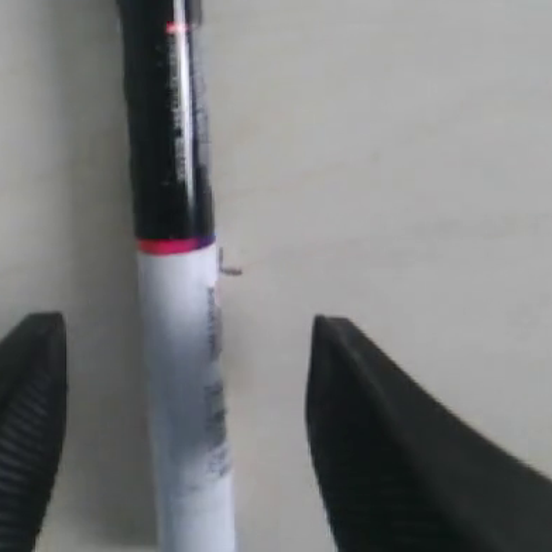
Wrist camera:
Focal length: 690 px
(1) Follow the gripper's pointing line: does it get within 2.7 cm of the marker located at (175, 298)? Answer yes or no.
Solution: Yes
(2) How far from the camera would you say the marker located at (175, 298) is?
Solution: 11.6 cm
